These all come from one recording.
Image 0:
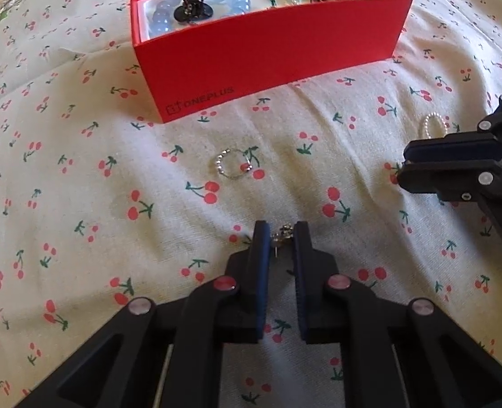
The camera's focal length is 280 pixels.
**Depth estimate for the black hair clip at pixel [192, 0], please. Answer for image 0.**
5.0 in

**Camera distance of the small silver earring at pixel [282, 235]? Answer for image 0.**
4.9 in

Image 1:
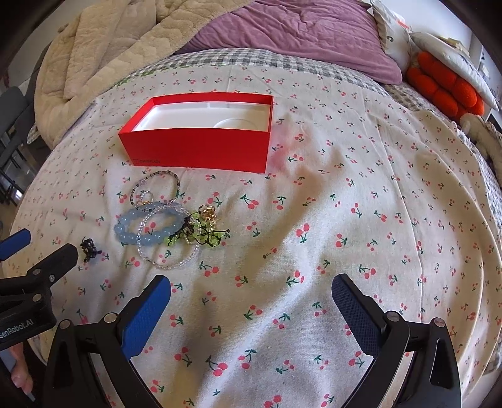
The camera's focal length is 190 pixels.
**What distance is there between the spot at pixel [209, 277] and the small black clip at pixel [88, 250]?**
5.3 in

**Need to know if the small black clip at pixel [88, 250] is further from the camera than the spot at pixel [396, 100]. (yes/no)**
no

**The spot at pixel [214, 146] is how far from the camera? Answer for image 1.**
7.3 in

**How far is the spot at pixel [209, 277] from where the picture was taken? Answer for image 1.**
6.2 in

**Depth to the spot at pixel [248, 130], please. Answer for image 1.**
6.6 in

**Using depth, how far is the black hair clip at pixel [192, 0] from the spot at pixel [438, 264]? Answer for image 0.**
7.9 in

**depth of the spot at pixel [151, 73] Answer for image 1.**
12.6 in

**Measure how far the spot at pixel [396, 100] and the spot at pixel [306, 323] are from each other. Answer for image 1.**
25.2 in

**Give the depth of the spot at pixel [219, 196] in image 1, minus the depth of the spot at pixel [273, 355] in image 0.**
3.5 in

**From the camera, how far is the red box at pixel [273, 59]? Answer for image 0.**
5.5 in

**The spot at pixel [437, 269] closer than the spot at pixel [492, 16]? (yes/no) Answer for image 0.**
yes

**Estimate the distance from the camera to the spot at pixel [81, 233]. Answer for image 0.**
4.8 in

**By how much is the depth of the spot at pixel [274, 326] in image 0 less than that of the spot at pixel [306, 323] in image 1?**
0.9 in

